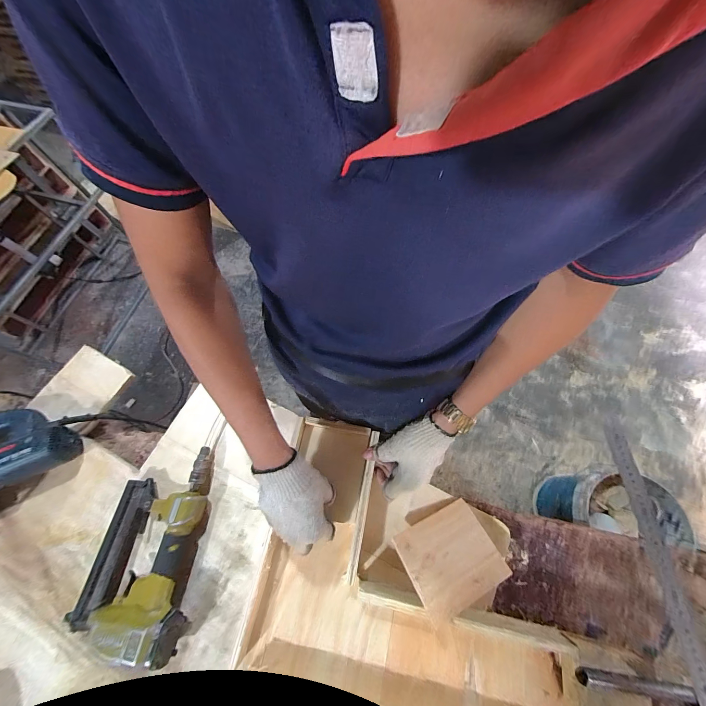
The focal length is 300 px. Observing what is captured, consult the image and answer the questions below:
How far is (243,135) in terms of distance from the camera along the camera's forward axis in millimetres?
176

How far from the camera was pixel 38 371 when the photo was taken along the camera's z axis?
1.434 metres

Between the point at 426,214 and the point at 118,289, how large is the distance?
182.0 centimetres

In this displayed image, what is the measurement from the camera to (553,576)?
17.68 inches

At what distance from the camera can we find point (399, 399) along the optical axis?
398 mm

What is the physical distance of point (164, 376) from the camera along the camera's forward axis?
1379 millimetres

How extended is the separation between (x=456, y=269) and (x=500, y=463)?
1216 mm

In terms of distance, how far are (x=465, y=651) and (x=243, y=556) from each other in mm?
334

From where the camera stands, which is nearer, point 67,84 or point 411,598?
point 67,84

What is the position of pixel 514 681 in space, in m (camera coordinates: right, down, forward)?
(0.207, 0.422, 0.382)

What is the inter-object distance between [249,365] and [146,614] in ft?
1.199

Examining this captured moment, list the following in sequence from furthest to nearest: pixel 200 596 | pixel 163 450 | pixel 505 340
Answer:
pixel 163 450
pixel 200 596
pixel 505 340

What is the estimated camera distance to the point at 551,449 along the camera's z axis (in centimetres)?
119.2

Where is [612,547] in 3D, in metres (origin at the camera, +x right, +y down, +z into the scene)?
(0.398, 0.300, 0.457)

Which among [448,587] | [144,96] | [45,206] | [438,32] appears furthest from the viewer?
[45,206]

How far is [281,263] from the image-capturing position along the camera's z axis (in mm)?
276

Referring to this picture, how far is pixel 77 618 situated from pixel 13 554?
167 mm

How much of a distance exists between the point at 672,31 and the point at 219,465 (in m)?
0.601

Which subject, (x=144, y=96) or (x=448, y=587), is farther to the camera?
(x=448, y=587)

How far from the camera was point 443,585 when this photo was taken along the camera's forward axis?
1.288 feet

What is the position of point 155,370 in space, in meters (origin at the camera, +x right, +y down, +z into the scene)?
(-0.916, 0.083, 1.376)

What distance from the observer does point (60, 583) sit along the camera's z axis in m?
0.442
